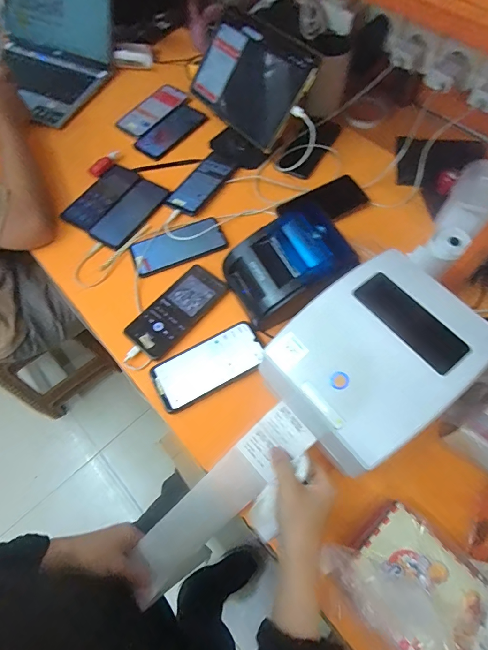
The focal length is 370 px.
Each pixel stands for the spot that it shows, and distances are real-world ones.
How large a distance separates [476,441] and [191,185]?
0.625 meters

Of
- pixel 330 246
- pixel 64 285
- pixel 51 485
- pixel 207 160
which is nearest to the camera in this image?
pixel 330 246

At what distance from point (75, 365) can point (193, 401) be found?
91.4 cm

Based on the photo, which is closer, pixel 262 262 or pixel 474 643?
pixel 474 643

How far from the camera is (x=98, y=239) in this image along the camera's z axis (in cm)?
65.7

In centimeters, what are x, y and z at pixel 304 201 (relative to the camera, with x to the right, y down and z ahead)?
(11.1, -22.7, 67.4)

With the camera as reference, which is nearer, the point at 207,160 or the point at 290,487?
the point at 290,487

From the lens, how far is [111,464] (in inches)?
50.91

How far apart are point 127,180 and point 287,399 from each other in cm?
54.3

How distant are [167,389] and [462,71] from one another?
0.746 metres

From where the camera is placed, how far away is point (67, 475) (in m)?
1.253

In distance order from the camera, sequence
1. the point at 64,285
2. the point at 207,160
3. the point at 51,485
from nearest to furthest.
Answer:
the point at 64,285 → the point at 207,160 → the point at 51,485

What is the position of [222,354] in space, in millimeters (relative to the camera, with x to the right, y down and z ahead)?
(-33, 44, 555)

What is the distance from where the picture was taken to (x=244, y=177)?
711mm

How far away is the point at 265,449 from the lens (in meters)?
0.448

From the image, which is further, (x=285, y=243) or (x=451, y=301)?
(x=285, y=243)

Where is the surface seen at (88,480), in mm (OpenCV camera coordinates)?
(-537, 540, 1273)

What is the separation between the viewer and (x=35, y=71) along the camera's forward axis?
0.925m

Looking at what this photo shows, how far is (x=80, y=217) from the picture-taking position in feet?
2.230

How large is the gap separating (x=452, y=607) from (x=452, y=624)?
15mm

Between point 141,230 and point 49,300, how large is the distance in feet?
1.131

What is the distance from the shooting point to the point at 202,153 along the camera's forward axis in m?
0.749

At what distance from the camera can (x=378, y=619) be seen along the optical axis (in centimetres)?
36.2
